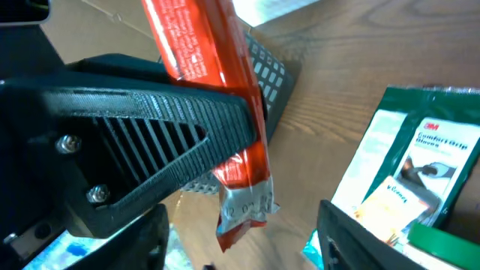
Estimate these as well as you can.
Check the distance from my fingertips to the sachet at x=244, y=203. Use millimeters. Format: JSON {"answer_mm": 8}
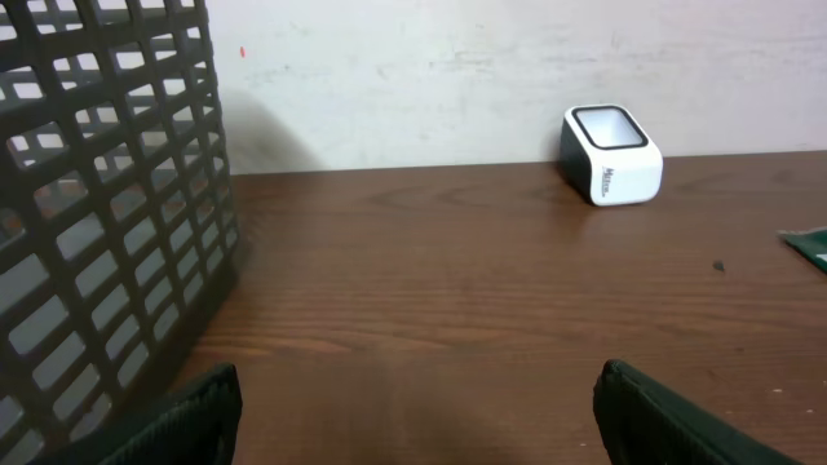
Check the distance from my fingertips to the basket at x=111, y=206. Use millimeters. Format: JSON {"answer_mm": 213}
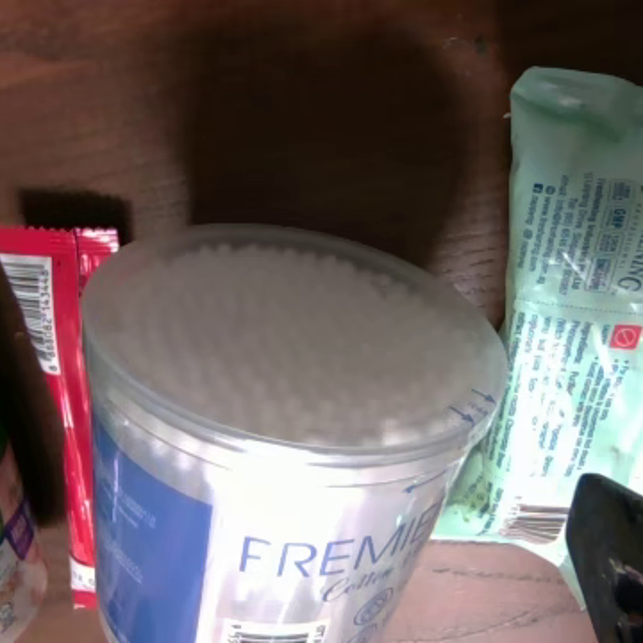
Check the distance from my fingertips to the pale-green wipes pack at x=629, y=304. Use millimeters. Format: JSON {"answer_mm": 81}
